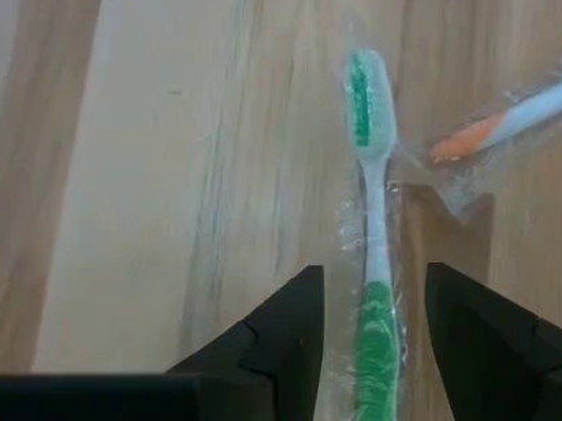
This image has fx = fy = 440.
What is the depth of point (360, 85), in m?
0.13
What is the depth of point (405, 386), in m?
0.13
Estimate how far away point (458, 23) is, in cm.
13.7
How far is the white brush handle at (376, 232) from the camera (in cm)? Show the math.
Actual size ≈ 3.5 cm
Edge pixels: (375, 163), (378, 280)
Size in the image = √((378 - 375)² + (280 - 163)²) = 117 px
Distance from the camera = focal length · actual size / size in the image = 440 · 3.5 / 117 = 13.2 cm
